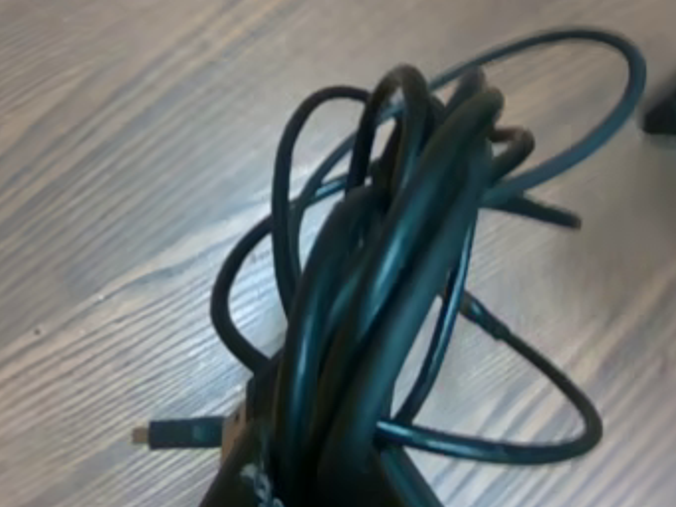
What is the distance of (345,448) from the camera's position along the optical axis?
0.279 feet

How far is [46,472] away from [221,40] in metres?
0.257

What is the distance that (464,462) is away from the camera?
0.330 m

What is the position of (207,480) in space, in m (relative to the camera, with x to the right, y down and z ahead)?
(-0.065, 0.112, 0.321)

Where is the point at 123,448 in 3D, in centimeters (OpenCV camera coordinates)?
(-10.7, 9.7, 32.2)

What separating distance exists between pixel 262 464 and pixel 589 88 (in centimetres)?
37.0

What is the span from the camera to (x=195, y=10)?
1.274ft

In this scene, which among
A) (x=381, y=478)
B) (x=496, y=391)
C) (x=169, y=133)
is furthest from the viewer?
(x=169, y=133)

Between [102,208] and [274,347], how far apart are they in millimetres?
123

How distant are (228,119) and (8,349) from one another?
0.564ft

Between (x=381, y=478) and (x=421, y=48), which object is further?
(x=421, y=48)

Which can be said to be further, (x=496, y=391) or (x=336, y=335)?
(x=496, y=391)

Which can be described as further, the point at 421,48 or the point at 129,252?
the point at 421,48

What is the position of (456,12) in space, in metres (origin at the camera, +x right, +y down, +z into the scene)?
(0.074, -0.150, 0.398)

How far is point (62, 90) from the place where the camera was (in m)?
0.370

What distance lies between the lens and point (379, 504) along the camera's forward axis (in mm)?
69

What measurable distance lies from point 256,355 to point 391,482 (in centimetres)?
26.7

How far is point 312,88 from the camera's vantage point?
37.9cm

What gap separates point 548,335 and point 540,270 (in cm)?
3.6

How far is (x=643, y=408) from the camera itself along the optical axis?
1.119ft

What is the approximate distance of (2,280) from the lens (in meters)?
0.340

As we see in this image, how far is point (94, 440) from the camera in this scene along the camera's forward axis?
32.2 cm

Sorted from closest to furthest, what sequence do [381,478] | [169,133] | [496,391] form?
[381,478] → [496,391] → [169,133]
